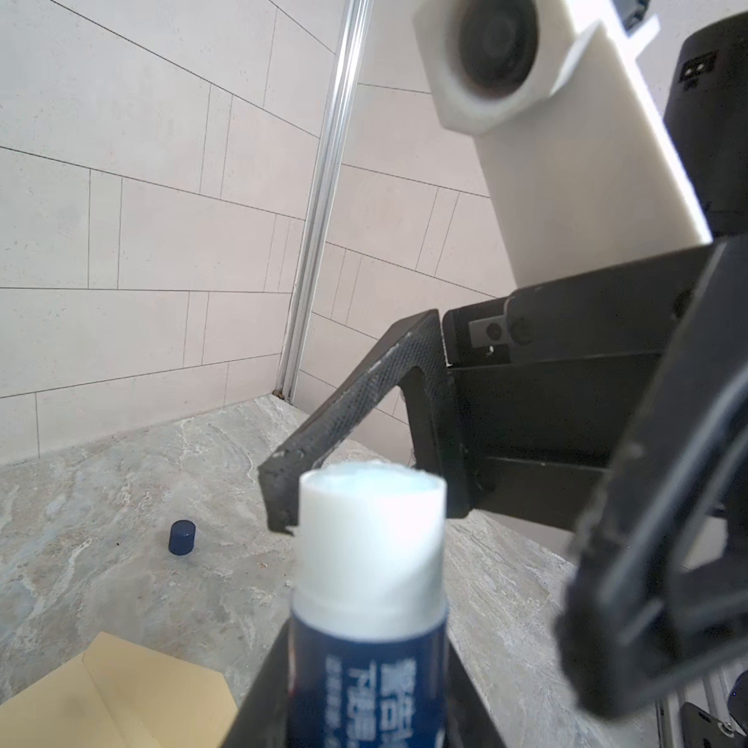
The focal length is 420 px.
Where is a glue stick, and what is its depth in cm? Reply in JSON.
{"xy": [369, 596], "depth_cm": 6.1}
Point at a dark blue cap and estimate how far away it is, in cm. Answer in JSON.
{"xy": [182, 536], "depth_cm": 44.4}
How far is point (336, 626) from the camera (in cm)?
6.1
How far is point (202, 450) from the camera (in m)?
0.63
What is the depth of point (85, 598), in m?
0.38
